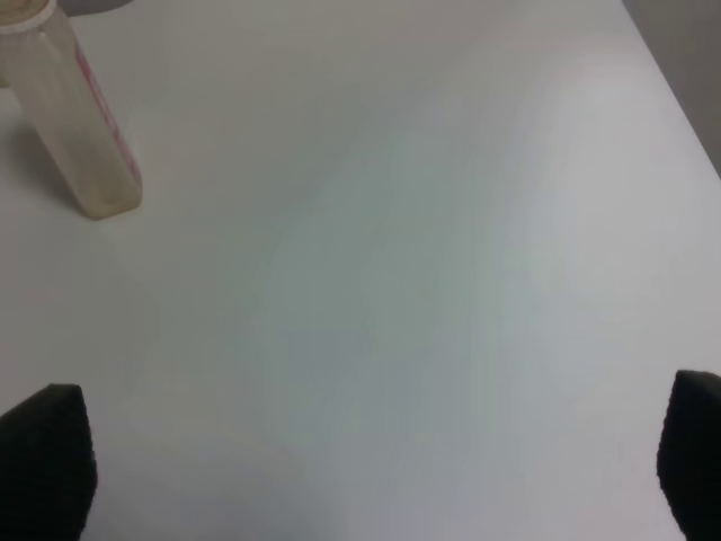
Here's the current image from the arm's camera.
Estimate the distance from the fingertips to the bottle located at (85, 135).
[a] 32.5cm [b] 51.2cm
[a] 32.5cm
